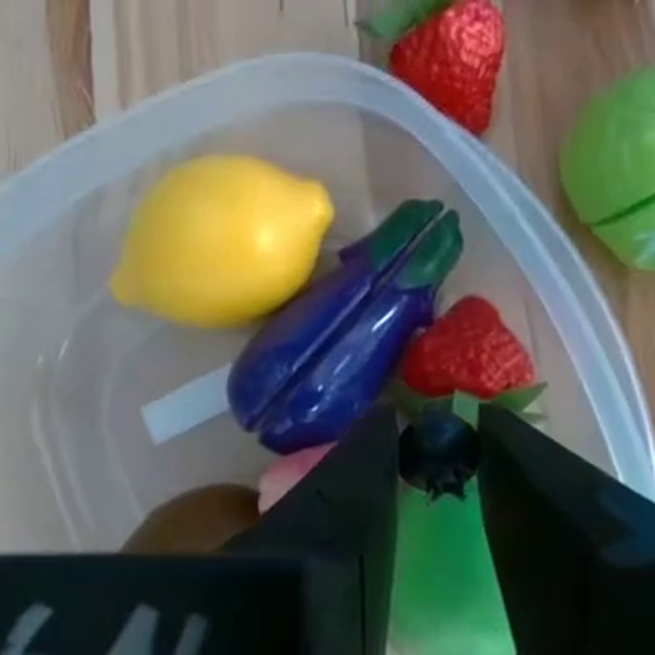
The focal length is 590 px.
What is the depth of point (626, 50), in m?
0.168
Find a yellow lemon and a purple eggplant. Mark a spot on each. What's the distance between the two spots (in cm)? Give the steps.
Yellow lemon: pixel (233, 219), depth ≈ 13.7 cm
Purple eggplant: pixel (313, 366), depth ≈ 13.6 cm
Offset across the image ≈ 3.9 cm
Depth offset = 13.7 - 13.6 = 0.1 cm
Straight-line distance = √(offset across the image² + depth offset²) = √(3.9² + 0.1²) = 3.9 cm
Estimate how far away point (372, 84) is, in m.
0.172
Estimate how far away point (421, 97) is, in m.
0.160
